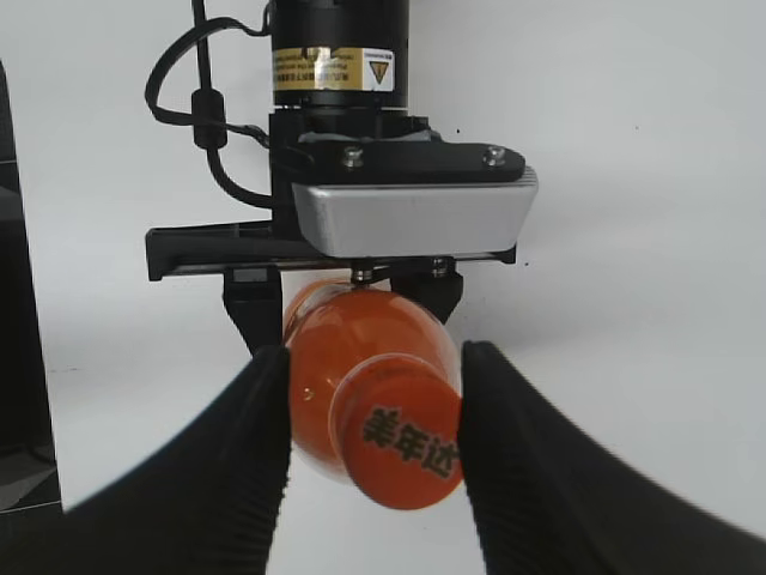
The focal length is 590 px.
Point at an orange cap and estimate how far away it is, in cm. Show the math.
Position in the image: (395, 410)
Opposite edges: (394, 355), (399, 508)
Span in pixels = sqrt((399 - 394)^2 + (508 - 355)^2) = 153 px
Real span ≈ 3.2 cm
Depth = focal length * real span / span in pixels = 590 * 3.2 / 153 = 12.3 cm
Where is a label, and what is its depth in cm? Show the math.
Position in the image: (302, 68)
Opposite edges: (273, 68), (394, 70)
Span in pixels = sqrt((394 - 273)^2 + (70 - 68)^2) = 121 px
Real span ≈ 4.7 cm
Depth = focal length * real span / span in pixels = 590 * 4.7 / 121 = 22.9 cm
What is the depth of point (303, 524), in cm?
36.1
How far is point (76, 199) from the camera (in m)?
0.349
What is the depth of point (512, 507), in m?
0.085
